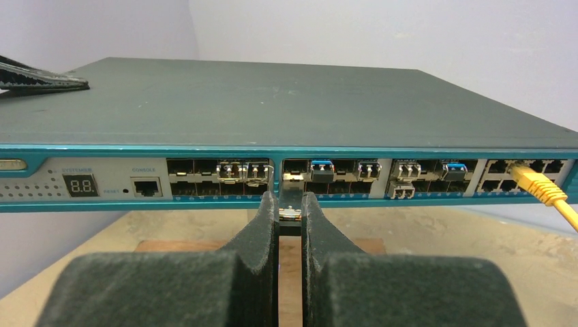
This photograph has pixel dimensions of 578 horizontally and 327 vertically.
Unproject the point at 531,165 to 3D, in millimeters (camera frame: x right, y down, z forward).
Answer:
(157, -1, 194)

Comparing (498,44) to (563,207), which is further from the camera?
(498,44)

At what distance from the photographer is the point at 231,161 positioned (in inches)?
6.49

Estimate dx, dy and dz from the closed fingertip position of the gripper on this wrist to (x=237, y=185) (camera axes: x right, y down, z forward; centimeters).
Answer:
(-3.2, -1.5, 2.8)

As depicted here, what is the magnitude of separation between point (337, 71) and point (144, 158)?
275 millimetres

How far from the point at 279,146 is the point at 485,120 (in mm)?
171

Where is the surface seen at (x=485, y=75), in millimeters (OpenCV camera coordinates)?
(312, -149, 478)

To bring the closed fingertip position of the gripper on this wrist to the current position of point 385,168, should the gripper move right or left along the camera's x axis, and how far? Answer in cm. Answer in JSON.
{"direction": "right", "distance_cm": 5.7}

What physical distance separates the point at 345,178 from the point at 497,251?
43.8 cm

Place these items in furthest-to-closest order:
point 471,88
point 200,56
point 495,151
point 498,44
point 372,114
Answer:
point 200,56 > point 471,88 > point 498,44 > point 372,114 > point 495,151

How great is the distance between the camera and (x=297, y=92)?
0.885ft

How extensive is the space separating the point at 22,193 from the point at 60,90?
0.108 meters

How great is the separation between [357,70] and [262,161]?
0.883 ft

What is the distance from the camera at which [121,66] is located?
33.3 cm

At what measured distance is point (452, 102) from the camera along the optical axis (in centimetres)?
27.1

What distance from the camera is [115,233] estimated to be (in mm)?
584

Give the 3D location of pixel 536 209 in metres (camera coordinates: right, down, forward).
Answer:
(0.445, 0.077, 0.539)

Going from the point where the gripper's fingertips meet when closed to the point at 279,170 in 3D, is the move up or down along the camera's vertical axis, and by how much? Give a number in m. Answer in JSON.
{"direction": "up", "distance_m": 0.024}

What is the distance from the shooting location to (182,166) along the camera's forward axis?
0.165m

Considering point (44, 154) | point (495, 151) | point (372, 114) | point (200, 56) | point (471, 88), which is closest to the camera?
point (44, 154)

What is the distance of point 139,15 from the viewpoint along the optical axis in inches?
23.43

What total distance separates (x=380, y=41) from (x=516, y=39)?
0.669 ft

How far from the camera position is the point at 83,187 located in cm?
16.4

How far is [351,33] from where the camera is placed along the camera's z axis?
553mm

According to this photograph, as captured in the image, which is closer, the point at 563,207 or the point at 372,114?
the point at 563,207

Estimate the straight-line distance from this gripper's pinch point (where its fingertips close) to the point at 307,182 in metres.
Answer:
0.034

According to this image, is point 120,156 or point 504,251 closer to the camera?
point 120,156
